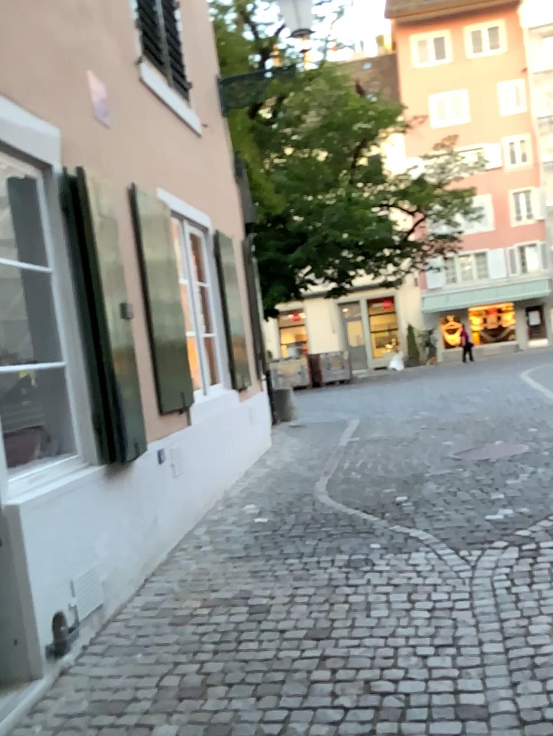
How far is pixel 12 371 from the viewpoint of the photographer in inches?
160

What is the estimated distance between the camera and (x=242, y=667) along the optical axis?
330 cm

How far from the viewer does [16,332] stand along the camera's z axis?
4035 millimetres

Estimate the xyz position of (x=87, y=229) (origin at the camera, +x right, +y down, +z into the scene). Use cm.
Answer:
(-96, -71, 427)

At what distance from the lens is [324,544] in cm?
495

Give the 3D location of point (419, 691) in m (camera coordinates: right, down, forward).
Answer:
(0.51, 1.16, 2.92)

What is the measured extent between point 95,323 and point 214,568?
155 centimetres

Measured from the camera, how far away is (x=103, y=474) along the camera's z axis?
4273mm

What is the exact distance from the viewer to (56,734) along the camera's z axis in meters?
2.91

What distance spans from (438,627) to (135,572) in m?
1.83

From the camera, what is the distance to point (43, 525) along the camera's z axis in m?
3.49

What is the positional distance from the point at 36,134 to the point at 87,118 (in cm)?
97

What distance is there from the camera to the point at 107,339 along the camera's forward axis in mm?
4385

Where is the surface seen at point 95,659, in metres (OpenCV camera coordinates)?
(-0.77, 1.24, 3.54)

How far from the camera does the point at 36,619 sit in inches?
133

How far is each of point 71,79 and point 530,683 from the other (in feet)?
12.4
